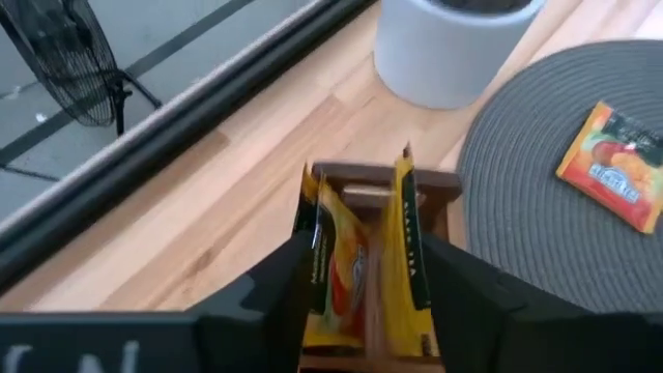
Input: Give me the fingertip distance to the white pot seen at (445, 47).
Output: Around 14.5 centimetres
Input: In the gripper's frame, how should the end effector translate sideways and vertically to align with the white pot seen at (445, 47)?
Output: 5.5 centimetres right, 6.7 centimetres up
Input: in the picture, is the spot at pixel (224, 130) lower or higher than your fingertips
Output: Higher
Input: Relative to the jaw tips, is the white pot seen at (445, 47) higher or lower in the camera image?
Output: Higher
